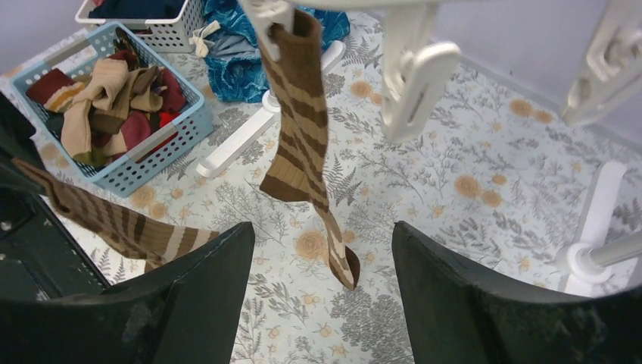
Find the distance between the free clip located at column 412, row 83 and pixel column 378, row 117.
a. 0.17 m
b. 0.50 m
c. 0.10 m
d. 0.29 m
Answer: b. 0.50 m
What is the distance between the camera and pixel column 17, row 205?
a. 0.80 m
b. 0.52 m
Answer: b. 0.52 m
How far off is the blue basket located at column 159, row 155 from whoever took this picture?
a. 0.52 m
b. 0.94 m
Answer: a. 0.52 m
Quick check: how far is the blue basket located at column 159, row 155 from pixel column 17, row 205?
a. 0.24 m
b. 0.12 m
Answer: a. 0.24 m
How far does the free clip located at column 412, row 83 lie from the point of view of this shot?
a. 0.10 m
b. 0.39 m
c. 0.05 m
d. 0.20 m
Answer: a. 0.10 m
